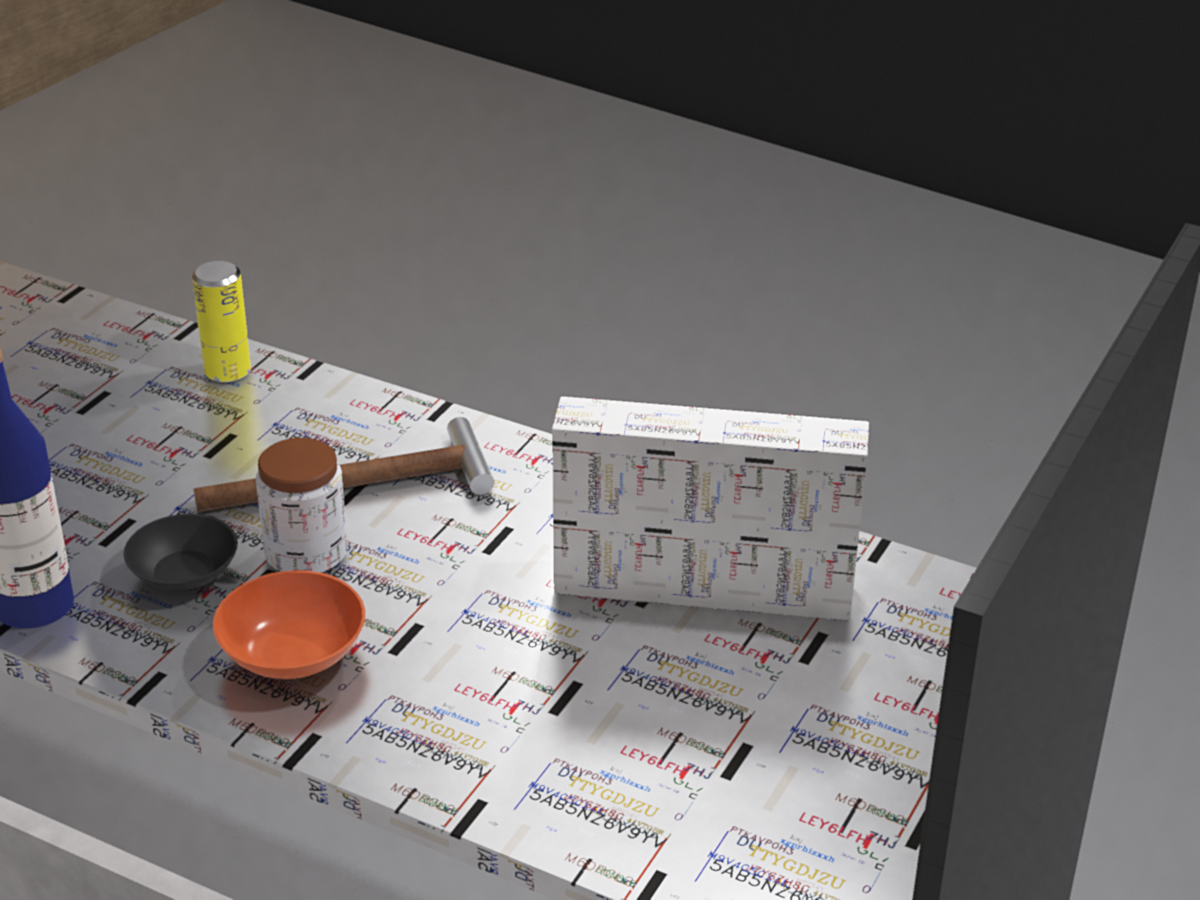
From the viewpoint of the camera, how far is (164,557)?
2040 mm

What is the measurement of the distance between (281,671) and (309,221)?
9.170ft

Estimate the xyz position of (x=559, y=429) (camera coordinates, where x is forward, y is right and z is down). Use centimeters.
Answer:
(188.8, -3.8, -1.9)

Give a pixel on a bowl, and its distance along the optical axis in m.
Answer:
(289, 623), 1.957 m

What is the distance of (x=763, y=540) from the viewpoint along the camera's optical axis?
6.333 ft

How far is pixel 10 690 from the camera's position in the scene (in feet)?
10.717

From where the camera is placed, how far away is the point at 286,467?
1.972m

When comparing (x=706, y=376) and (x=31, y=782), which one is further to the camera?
(x=706, y=376)

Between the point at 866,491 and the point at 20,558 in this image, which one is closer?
the point at 20,558

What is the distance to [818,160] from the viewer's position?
4789mm

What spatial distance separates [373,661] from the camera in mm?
1920

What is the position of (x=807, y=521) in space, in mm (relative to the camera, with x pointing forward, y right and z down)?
(1910, 196, 67)

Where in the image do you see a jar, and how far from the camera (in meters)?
(301, 505), 1.966 meters

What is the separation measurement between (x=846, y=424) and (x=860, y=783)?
33.6 cm

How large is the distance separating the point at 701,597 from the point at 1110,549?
0.414 m

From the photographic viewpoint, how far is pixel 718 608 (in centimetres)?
198.6

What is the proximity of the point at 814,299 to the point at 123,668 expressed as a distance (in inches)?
101.72

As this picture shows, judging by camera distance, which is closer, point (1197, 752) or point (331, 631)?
point (331, 631)

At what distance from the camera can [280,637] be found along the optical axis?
1.941m
